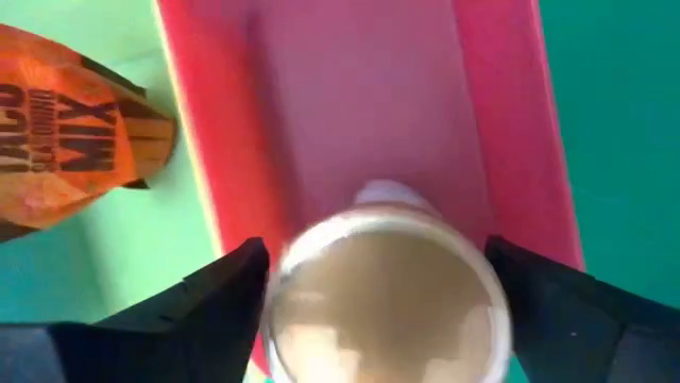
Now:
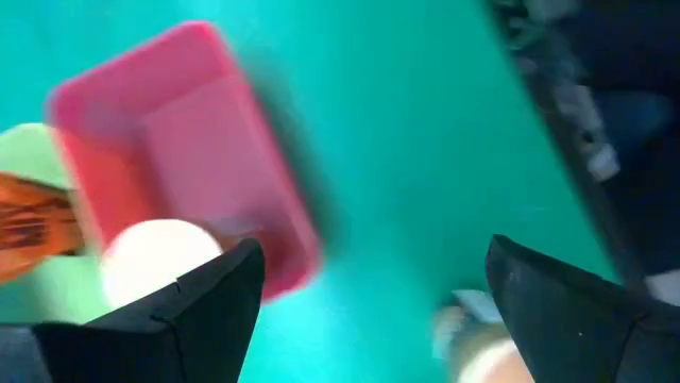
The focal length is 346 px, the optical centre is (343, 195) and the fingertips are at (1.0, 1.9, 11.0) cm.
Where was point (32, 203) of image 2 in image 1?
[95, 103]
